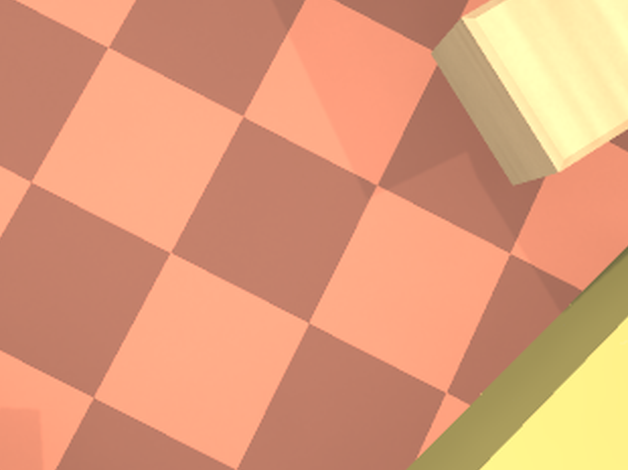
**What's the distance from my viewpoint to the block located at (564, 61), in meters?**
0.124

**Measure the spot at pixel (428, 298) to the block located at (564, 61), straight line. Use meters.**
0.044

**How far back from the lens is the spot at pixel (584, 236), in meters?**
0.149

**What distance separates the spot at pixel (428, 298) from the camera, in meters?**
0.147

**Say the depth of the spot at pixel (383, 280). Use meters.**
0.147

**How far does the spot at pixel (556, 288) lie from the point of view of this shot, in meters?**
0.149

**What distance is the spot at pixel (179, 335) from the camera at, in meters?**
0.145

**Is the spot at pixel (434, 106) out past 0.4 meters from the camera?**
No.

